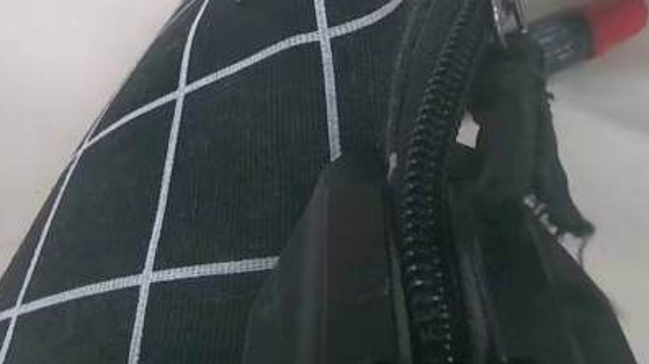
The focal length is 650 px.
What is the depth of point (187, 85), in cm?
14.7
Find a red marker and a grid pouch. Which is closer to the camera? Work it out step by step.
Red marker: at (571, 36), depth: about 22.0 cm
Grid pouch: at (335, 31), depth: about 12.5 cm
Depths: 12.5 < 22.0
Closer to the camera: grid pouch
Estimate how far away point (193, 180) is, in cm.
12.5
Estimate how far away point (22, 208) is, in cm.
19.7
